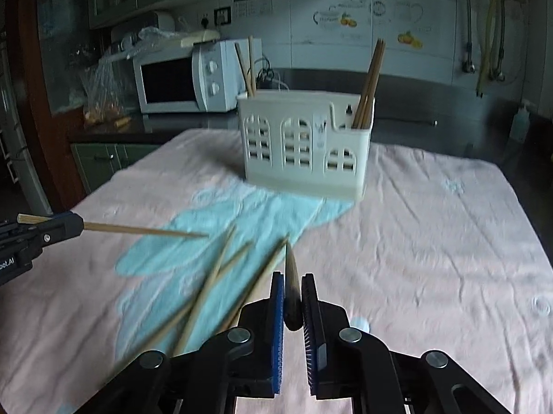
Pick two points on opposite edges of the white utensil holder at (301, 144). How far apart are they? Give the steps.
Real size: about 15.6 cm
Edge pixels: (296, 192), (306, 91)
Size in pixels = sqrt((306 - 296)^2 + (192 - 91)^2) = 101 px
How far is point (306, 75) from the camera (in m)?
1.06
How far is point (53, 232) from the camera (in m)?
0.15
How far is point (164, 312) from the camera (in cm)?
25.2
